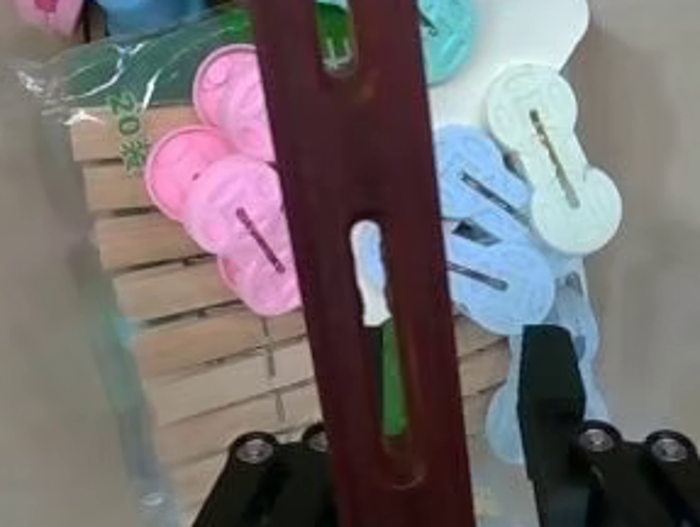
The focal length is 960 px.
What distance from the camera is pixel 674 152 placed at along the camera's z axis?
0.291 metres

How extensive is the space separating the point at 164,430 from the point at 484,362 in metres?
0.094

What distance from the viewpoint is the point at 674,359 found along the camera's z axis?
32.0 cm

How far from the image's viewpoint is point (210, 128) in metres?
0.240

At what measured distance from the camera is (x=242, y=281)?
9.65 inches

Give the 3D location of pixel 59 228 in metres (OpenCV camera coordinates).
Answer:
(-0.081, -0.010, 0.270)

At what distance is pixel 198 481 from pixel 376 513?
15.1 cm

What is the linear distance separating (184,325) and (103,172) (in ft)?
0.151

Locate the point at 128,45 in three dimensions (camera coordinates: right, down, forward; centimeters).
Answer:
(-5.5, -5.5, 24.2)

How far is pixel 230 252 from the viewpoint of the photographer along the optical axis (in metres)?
0.235

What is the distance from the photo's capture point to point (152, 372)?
26.4cm

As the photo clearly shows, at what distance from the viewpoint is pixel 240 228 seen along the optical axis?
232mm

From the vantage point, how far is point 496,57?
0.253 m

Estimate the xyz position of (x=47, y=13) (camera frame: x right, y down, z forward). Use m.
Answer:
(-0.076, -0.063, 0.245)

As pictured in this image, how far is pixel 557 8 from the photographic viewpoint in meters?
0.255

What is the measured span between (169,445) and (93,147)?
0.085 meters

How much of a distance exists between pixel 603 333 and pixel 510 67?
10.6 cm
